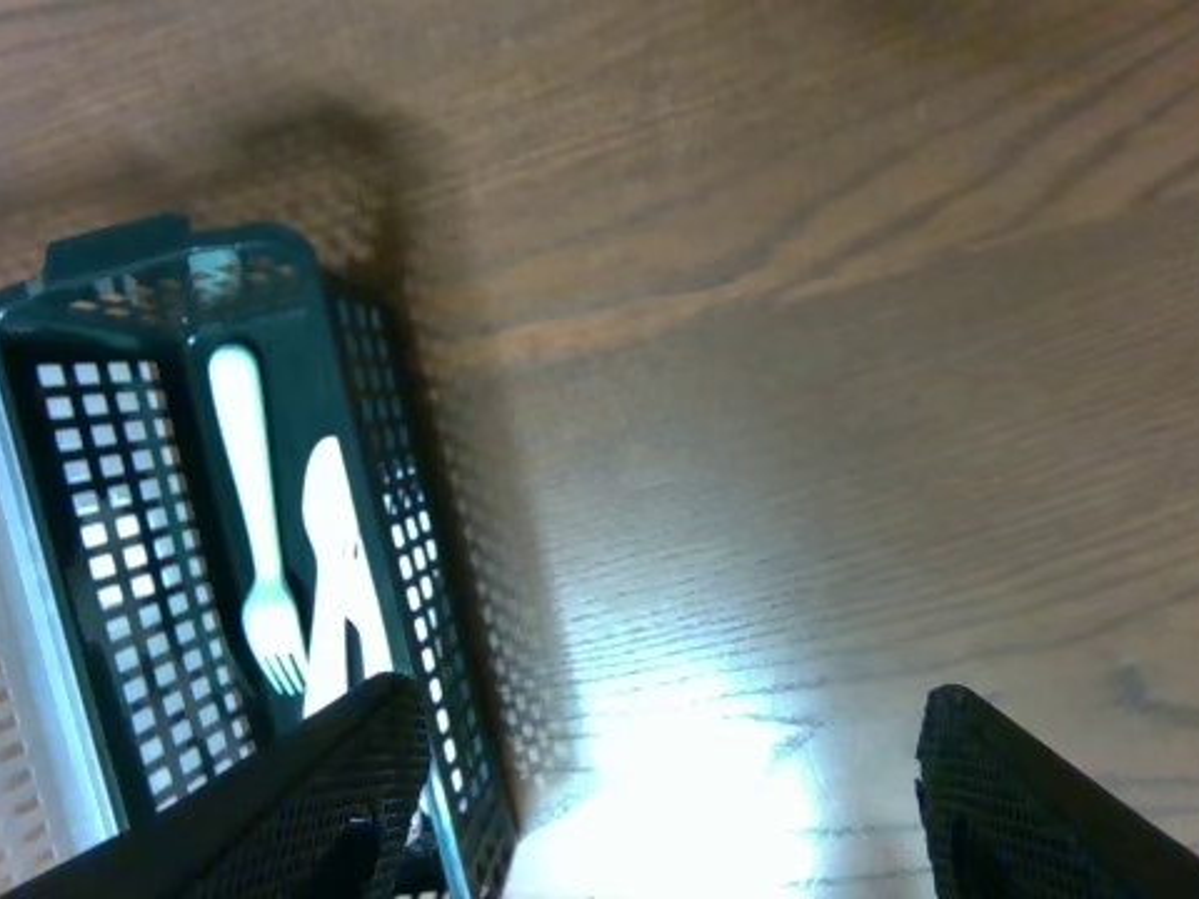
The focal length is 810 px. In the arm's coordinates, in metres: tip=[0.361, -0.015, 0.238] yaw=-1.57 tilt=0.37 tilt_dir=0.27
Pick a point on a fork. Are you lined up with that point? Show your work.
Fork: pixel (271, 625)
Where the gripper would land: (730, 486)
Error right in the image ≈ -0.200 m
Error up in the image ≈ -0.065 m
Image right, in the arm's axes = (cos(yaw), sin(yaw)) = (cos(-1.57), sin(-1.57)) = (0.001, -1.000)
Image up, in the arm's axes = (-sin(yaw), cos(yaw)) = (1.000, 0.001)
Move = error right × image right + error up × image up = -0.200 × (0.001, -1.000) + (-0.065) × (1.000, 0.001) = (-0.065, 0.200) m
New position = tip + move = (0.361, -0.015) + (-0.065, 0.200) = (0.296, 0.185) m
Distance to move = √((-0.065)² + 0.200²) = 0.210 m
Lined up (within 0.02 m)? 0.210 ≥ 0.02, so no
